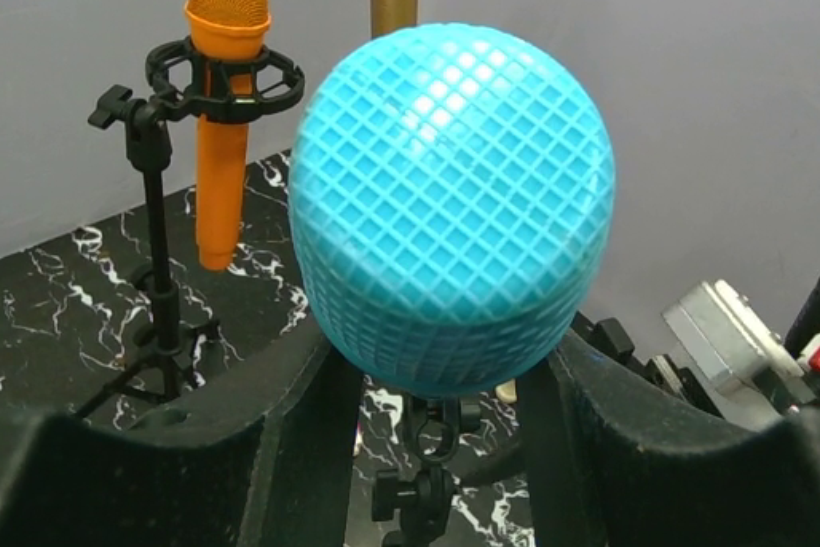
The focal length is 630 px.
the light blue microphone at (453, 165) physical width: 37 mm
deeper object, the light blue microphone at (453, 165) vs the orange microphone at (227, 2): the orange microphone
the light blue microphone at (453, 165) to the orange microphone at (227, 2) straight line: 342 mm
